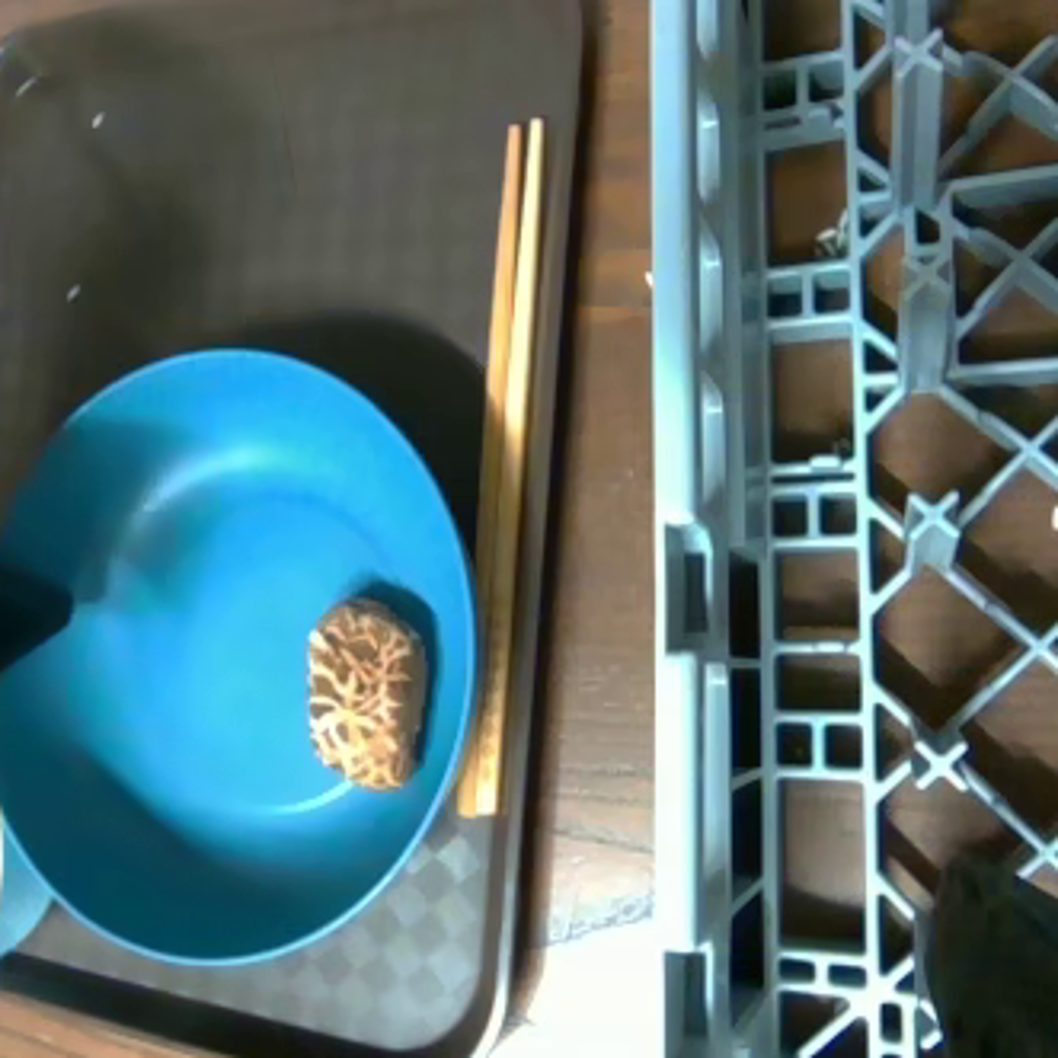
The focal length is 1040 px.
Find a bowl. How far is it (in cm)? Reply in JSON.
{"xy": [231, 500], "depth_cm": 39.5}
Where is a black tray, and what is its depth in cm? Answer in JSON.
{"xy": [225, 161], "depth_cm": 42.1}
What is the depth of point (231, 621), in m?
0.39
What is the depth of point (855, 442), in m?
0.31
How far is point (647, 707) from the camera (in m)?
0.34
